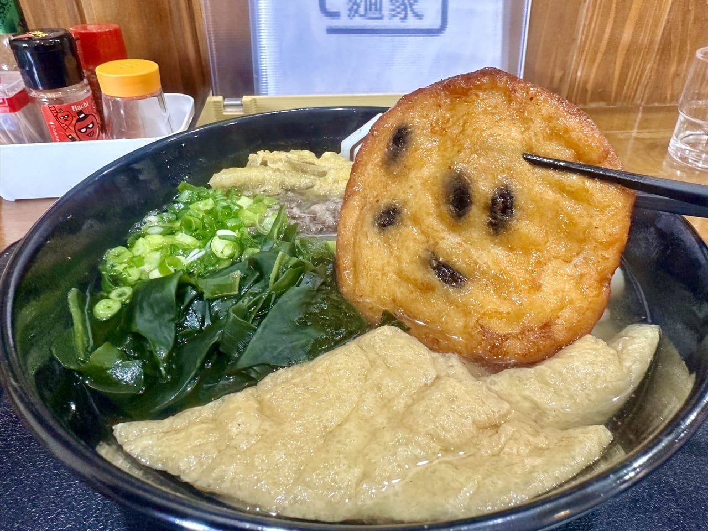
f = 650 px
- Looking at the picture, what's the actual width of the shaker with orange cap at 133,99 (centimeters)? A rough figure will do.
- About 5 centimeters.
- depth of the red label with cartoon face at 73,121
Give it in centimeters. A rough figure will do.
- About 40 centimeters.
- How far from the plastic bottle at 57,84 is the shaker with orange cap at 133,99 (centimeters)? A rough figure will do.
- About 4 centimeters.
